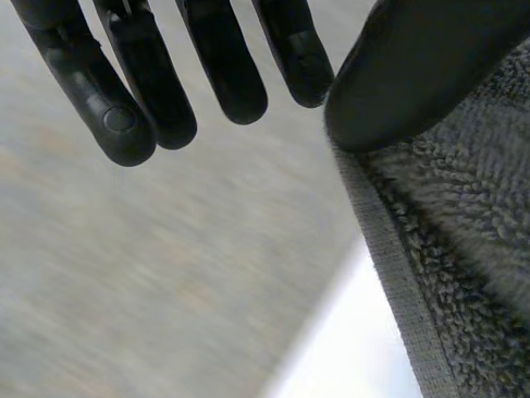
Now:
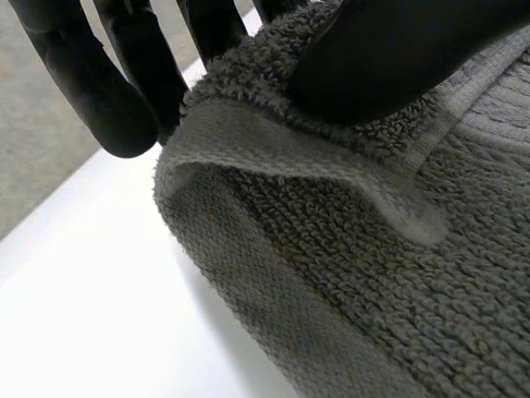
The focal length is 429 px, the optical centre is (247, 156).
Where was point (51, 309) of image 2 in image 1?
out of view
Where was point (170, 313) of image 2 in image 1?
out of view
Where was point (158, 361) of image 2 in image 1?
out of view
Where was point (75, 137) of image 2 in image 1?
[280, 344]
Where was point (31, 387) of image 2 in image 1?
out of view
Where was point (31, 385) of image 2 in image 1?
out of view
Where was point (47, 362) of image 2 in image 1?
out of view
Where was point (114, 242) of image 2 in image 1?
out of view
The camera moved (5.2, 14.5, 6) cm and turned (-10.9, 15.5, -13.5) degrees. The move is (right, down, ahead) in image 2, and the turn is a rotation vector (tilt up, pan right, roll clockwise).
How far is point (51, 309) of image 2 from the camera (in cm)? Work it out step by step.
Same point in image 1: out of view, so can't triangulate
Depth by eye ~ 26.4 cm
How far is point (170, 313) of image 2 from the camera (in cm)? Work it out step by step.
Same point in image 1: out of view, so can't triangulate
Depth by eye ~ 18.2 cm
